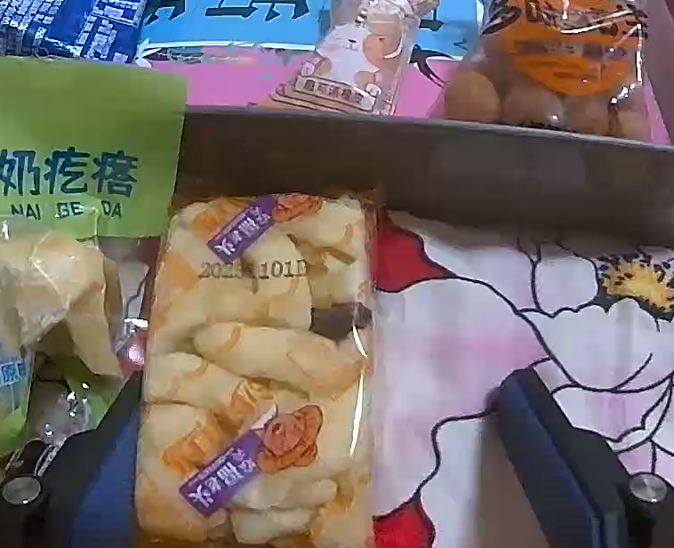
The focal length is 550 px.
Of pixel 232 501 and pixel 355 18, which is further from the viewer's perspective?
pixel 355 18

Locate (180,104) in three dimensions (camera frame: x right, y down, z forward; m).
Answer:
(-0.036, -0.038, 0.117)

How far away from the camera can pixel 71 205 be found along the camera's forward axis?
0.12 m

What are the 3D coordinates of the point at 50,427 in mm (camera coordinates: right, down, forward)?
(-64, 35, 107)

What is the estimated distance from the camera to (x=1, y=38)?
14.0cm

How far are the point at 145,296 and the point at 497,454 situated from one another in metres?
0.09

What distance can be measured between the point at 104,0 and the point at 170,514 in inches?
6.45

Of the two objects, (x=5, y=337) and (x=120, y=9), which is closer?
(x=5, y=337)

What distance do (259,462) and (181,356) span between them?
0.03m

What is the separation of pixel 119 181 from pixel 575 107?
11.6 centimetres

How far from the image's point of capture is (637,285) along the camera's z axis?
12.5 cm

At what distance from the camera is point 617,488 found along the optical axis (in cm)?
7.4

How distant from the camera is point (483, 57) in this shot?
0.14 meters

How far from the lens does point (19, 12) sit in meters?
0.14

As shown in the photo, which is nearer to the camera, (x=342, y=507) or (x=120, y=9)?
(x=342, y=507)

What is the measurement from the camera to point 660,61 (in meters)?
0.15

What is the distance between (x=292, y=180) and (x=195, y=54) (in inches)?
2.93

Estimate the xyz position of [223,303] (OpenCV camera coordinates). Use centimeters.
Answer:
(-2.2, 0.6, 10.6)

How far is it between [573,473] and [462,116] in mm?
96

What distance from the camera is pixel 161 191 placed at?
0.13 meters

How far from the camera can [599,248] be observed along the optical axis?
0.435 feet

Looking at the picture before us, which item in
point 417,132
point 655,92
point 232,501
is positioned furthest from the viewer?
point 655,92

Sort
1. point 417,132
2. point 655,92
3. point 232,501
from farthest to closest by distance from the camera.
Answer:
point 655,92 → point 417,132 → point 232,501
